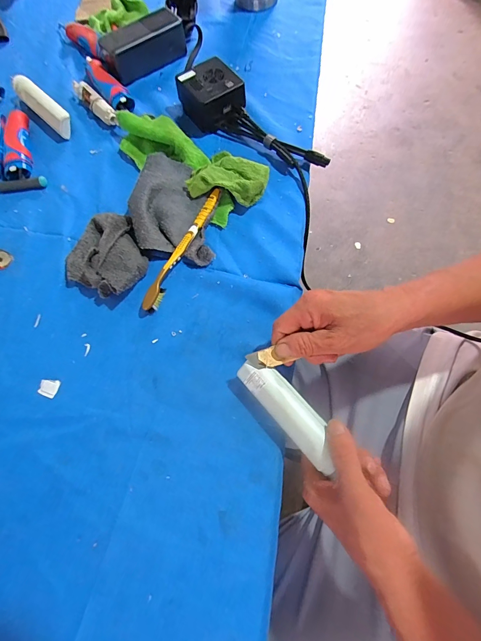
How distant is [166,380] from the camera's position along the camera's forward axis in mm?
354

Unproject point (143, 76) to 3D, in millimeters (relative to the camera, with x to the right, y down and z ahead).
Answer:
(-159, -401, 531)

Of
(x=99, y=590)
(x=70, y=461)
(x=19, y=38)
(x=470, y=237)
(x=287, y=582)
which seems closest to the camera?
(x=99, y=590)

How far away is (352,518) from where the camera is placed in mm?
255

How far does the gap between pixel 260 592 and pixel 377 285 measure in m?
0.945

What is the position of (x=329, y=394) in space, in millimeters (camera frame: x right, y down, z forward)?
(121, 100, 440)

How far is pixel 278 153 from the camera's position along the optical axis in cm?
44.8

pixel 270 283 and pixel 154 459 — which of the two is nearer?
pixel 154 459

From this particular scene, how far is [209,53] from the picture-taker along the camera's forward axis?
54.7 cm

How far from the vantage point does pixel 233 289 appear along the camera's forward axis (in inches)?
15.20

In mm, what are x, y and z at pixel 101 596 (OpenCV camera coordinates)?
(-124, 246, 288)

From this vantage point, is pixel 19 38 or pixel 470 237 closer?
pixel 19 38

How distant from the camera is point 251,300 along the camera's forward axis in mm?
381

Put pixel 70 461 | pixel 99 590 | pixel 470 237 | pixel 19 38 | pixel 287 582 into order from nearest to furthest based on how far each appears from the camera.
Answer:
pixel 99 590 < pixel 70 461 < pixel 287 582 < pixel 19 38 < pixel 470 237

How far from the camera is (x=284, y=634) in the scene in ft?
1.182

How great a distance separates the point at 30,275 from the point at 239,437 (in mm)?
326

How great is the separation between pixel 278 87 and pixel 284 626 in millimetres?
722

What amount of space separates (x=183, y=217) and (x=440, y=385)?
37.7 centimetres

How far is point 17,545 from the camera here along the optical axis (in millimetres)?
300

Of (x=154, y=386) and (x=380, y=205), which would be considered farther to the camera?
(x=380, y=205)

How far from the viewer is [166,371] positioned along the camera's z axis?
358 millimetres

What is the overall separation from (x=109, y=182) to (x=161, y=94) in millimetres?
185

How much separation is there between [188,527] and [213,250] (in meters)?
0.301
